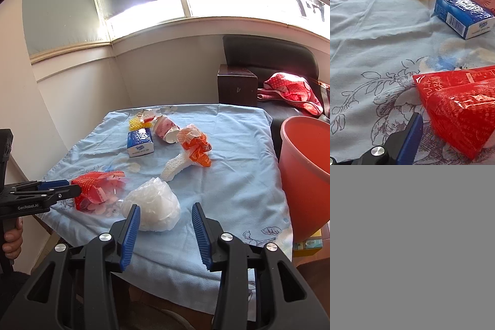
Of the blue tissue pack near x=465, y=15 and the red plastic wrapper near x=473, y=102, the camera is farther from the blue tissue pack.
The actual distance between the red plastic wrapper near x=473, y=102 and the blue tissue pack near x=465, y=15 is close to 14 cm.
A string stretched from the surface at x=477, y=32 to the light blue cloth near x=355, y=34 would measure 16 cm.
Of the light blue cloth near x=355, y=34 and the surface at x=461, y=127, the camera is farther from the light blue cloth near x=355, y=34.
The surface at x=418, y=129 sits 11 cm from the camera.
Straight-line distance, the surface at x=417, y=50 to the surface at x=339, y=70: 9 cm.
